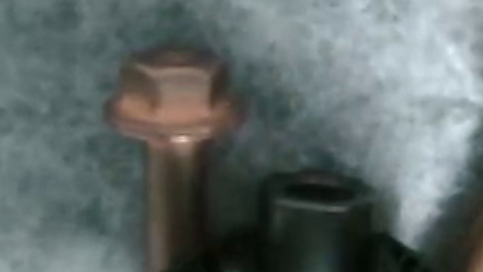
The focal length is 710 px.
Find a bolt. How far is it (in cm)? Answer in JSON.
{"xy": [172, 102], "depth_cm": 9.9}
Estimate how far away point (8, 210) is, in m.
0.12
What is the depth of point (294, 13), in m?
0.10
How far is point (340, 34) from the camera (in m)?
0.11
